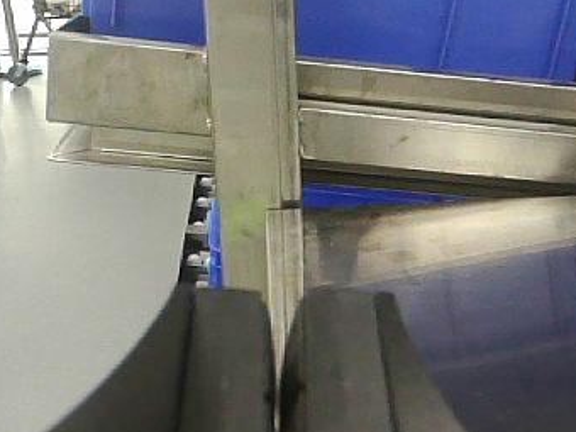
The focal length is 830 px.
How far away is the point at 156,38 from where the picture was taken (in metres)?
0.688

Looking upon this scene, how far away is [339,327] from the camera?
0.103m

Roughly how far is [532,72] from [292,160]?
268mm

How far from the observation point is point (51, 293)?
1988 mm

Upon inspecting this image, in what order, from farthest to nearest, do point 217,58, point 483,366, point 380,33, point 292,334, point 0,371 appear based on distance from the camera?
1. point 0,371
2. point 380,33
3. point 217,58
4. point 483,366
5. point 292,334

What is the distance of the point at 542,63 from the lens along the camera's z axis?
741mm

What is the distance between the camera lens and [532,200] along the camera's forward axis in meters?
0.625

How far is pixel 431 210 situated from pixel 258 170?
126 mm

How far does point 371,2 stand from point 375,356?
0.639 m

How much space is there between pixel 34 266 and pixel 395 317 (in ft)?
7.019

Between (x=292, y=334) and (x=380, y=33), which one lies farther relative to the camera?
(x=380, y=33)

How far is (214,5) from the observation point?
1.839 ft

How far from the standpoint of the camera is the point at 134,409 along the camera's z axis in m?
0.086

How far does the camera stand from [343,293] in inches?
4.40

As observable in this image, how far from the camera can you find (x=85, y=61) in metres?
0.618

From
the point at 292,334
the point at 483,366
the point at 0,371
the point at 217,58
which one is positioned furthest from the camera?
the point at 0,371

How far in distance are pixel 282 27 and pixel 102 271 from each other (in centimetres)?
162.3

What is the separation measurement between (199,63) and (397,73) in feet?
0.496

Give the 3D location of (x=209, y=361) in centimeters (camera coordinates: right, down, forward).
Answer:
(-0.9, 1.6, 9.6)

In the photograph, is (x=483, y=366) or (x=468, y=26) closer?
(x=483, y=366)

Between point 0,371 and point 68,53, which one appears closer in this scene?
point 68,53

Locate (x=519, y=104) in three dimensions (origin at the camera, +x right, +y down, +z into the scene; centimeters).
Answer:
(17.6, -8.6, 64.5)

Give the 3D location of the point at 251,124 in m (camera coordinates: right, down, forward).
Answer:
(-0.026, -0.065, 0.590)
